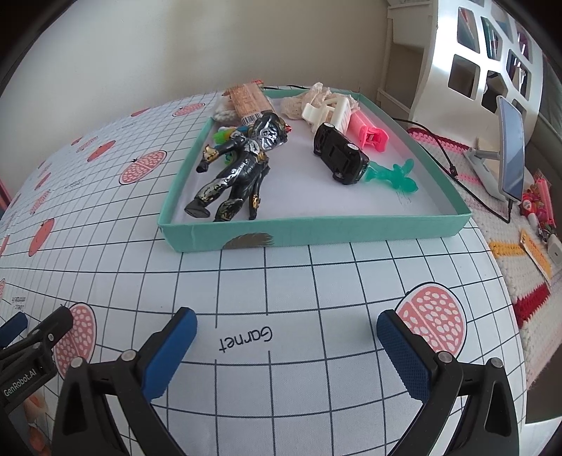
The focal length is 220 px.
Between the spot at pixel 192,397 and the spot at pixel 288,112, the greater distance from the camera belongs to the spot at pixel 288,112.
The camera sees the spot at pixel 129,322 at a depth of 0.11 m.
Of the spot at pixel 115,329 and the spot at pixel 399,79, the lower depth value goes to the spot at pixel 115,329.
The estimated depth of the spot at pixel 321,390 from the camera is 0.09 m.
